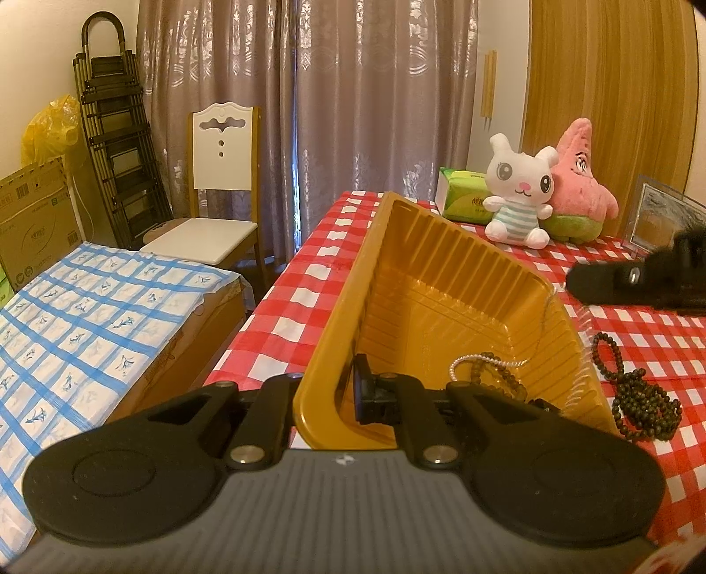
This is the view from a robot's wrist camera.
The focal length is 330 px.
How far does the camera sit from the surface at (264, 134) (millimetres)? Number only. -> 1461
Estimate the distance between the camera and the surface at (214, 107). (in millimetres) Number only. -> 1222
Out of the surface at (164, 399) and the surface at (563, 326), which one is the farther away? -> surface at (164, 399)
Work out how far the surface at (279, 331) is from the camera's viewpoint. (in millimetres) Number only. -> 304
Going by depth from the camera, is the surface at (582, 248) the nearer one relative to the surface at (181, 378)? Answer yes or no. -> yes
